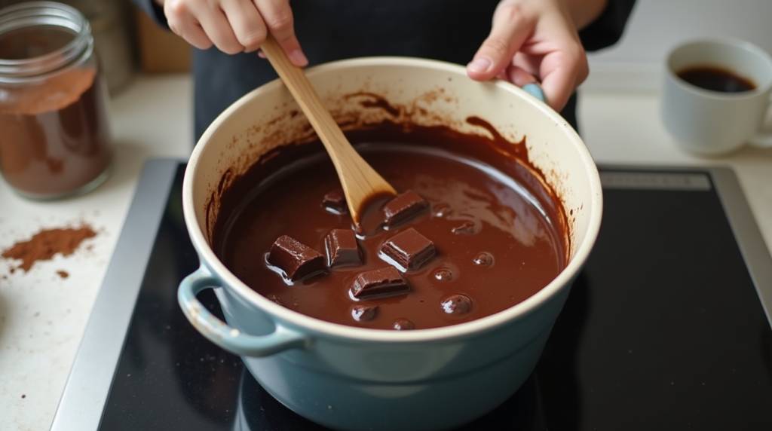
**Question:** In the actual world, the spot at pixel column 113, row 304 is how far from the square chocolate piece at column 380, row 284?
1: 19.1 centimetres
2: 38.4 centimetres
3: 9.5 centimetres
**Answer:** 1

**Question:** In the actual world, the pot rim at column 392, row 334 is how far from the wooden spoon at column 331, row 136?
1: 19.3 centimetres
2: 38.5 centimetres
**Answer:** 1

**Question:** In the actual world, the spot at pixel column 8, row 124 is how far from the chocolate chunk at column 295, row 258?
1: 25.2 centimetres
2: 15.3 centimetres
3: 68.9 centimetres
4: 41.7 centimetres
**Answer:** 1

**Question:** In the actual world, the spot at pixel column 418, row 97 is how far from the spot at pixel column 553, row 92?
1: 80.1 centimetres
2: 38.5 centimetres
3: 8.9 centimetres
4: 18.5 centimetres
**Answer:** 3

